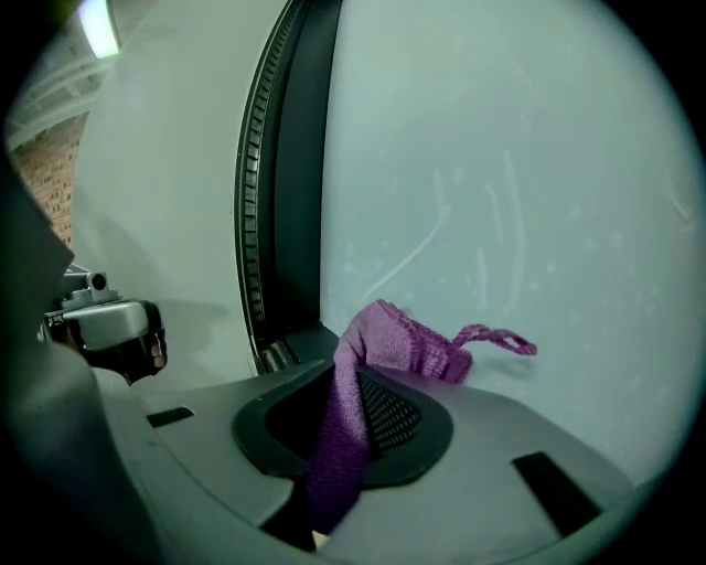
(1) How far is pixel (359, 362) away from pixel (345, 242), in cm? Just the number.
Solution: 10.4
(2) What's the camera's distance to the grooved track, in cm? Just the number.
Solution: 14.2
